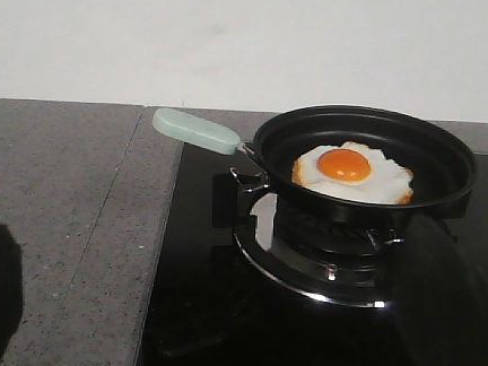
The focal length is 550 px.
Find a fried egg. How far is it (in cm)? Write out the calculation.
Location: (351, 175)
Edge pixels: (294, 163), (410, 179)
Size in pixels = sqrt((410 - 294)**2 + (179 - 163)**2) = 117 px
Actual size ~ 8.7 cm
Depth = focal length * actual size / size in pixels = 550 * 8.7 / 117 = 40.9 cm
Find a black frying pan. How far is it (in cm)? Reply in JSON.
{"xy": [442, 164], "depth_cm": 43.9}
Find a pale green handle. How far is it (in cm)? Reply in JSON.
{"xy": [193, 130], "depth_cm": 38.6}
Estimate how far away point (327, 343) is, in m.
0.363
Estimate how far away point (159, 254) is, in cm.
43.9
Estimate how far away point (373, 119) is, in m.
0.495
